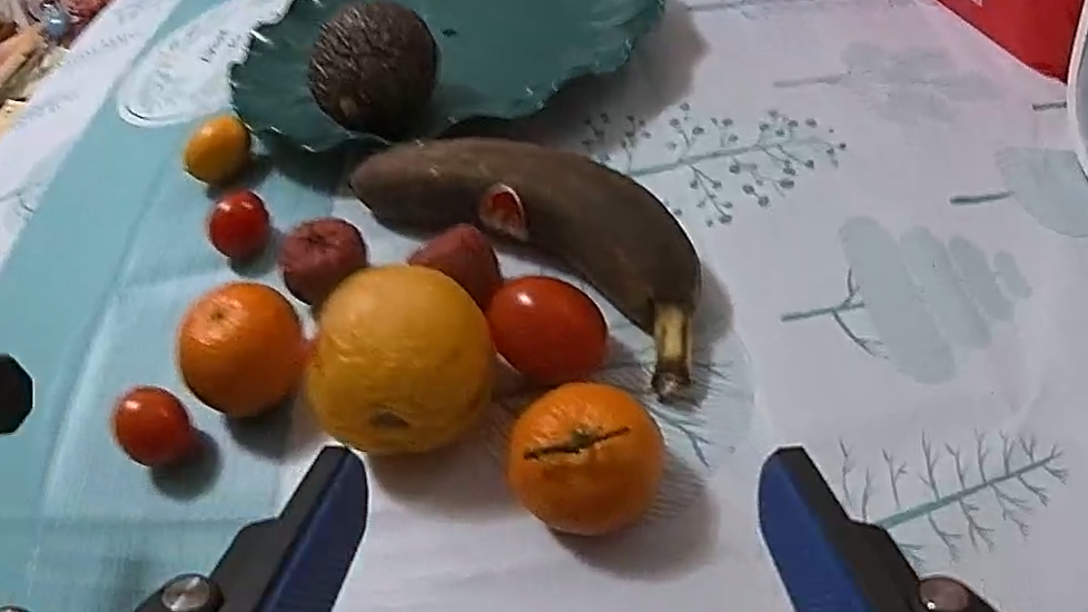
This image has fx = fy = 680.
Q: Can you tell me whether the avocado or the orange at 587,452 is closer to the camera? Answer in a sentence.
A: Of the avocado and the orange at 587,452, the one in front from the camera's view is the orange.
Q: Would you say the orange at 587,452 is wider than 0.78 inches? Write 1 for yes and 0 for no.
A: 1
